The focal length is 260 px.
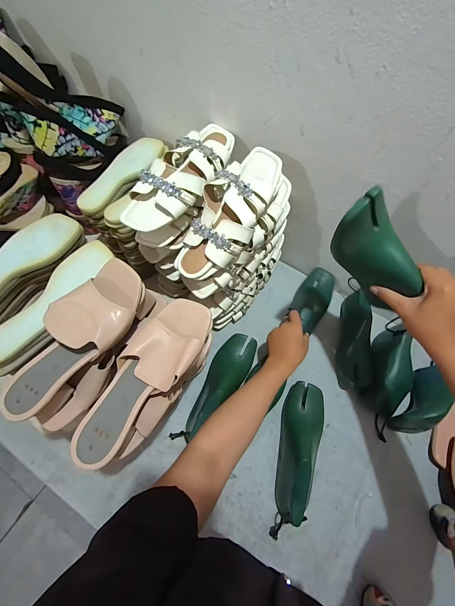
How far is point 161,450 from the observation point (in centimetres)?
51.0

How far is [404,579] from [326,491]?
0.541 ft

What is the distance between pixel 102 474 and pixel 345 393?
1.667ft

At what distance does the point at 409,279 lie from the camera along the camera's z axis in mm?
340

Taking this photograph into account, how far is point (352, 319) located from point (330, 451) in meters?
0.284

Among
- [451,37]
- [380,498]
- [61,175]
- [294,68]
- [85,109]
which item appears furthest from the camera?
[61,175]

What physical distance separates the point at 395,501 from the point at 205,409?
397 millimetres

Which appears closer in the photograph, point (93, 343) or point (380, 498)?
point (93, 343)

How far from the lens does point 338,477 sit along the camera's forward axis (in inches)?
19.51

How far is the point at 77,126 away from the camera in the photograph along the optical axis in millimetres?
541

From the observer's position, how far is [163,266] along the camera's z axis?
1.708ft

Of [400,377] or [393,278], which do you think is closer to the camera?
[393,278]

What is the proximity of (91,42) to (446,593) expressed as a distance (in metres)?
1.176

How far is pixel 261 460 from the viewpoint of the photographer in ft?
1.671

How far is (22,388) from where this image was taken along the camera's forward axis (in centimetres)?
32.8

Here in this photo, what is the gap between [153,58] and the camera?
17.78 inches

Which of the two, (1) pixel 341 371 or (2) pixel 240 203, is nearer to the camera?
(2) pixel 240 203

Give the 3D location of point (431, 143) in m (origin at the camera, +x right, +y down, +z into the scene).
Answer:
(0.262, -0.204, 0.323)

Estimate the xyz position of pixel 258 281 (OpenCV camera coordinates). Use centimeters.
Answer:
(7.1, -5.0, 58.1)

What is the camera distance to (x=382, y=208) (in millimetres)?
321

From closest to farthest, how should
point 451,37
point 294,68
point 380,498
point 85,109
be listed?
1. point 451,37
2. point 294,68
3. point 380,498
4. point 85,109

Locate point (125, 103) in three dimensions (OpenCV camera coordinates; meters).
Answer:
(-0.228, -0.446, 0.580)

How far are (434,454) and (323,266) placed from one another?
44.4 cm
